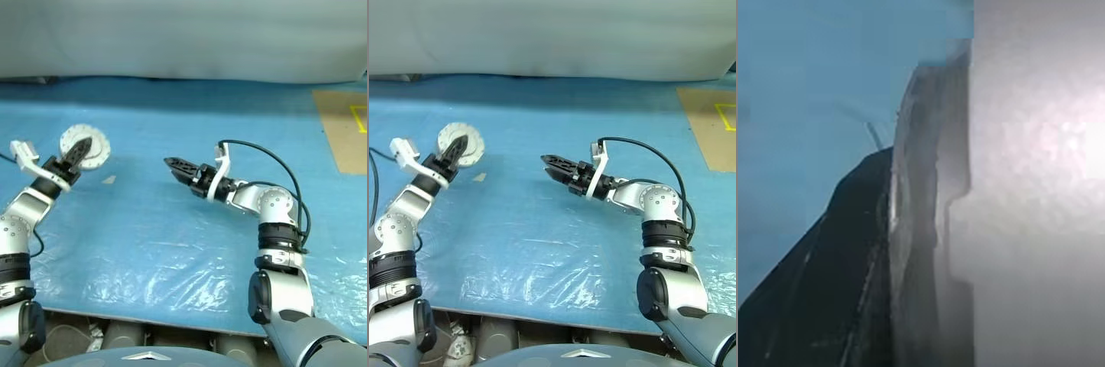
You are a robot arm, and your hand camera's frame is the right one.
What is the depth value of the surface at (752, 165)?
It's 21.6 centimeters away.

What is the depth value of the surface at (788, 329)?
It's 7.0 centimeters away.

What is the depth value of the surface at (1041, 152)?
It's 6.2 centimeters away.

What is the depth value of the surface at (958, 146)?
It's 6.9 centimeters away.

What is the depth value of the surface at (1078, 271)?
It's 6.0 centimeters away.

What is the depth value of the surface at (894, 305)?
It's 7.2 centimeters away.

